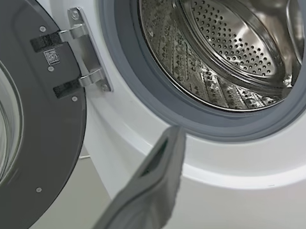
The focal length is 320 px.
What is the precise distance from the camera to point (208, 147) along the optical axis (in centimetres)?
52.7

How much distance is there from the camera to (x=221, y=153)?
1.696 feet

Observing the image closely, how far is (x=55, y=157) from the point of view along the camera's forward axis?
0.56 m

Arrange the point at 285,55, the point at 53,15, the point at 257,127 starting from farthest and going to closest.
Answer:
the point at 285,55
the point at 53,15
the point at 257,127

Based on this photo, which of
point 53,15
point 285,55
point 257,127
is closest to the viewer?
point 257,127

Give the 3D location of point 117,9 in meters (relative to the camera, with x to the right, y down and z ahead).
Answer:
(-0.051, -0.157, 0.502)

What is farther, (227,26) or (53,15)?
(227,26)

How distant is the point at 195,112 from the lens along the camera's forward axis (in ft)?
1.79

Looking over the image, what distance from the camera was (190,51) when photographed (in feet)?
2.81

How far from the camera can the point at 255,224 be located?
53.6cm

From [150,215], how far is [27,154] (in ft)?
1.57

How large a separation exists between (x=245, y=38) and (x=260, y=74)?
10.5 centimetres

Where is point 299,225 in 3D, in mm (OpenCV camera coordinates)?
(236, 185, 481)

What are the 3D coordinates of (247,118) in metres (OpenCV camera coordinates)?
(0.143, 0.006, 0.475)

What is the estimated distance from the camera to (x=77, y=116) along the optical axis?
1.840ft

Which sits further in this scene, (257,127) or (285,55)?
(285,55)

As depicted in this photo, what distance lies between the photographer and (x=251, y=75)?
2.707 feet

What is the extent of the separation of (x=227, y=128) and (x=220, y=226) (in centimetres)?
21.7

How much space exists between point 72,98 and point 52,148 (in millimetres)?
83

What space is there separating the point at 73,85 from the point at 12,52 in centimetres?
9.6

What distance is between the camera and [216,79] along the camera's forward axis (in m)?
0.82

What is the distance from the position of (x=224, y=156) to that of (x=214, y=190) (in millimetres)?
71
